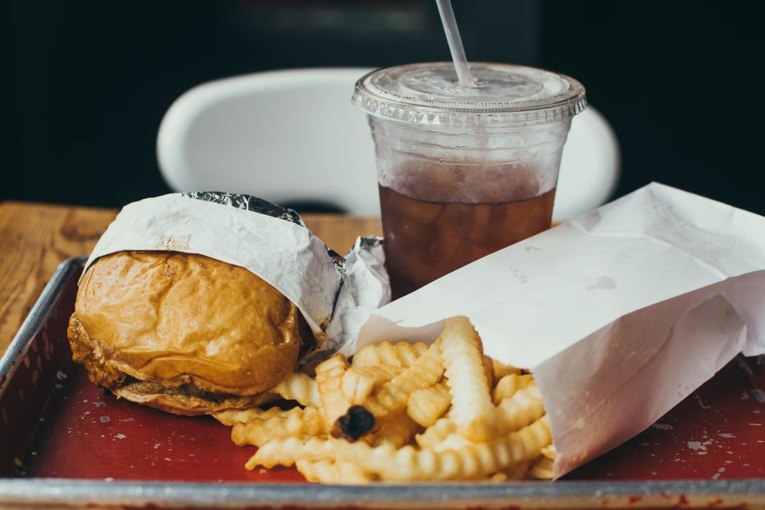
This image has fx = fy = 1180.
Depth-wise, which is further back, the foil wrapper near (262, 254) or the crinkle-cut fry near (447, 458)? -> That would be the foil wrapper.
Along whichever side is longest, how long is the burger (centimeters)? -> 9.1cm, roughly.
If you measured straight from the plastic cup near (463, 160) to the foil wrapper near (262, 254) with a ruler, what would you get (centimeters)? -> The distance is about 10.5cm.
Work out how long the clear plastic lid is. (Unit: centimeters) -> I'd say 10.4cm.
